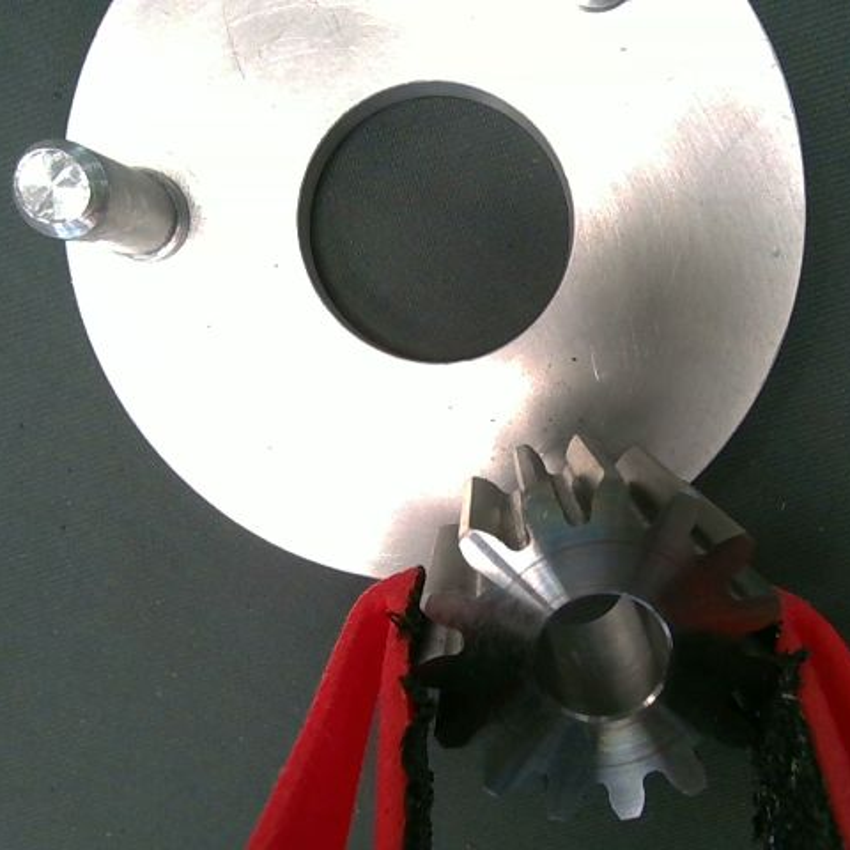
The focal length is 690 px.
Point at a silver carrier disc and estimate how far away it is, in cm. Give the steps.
Location: (337, 447)
Edges: (75, 287), (795, 287)
Size in the image = 795 - 75 = 720 px
Physical size ≈ 13.2 cm
Distance from the camera = focal length * physical size / size in the image = 690 * 13.2 / 720 = 12.7 cm
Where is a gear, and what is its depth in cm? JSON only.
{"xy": [572, 583], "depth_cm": 7.7}
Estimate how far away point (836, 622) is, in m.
0.145
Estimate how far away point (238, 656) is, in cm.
14.3
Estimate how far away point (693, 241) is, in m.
0.125
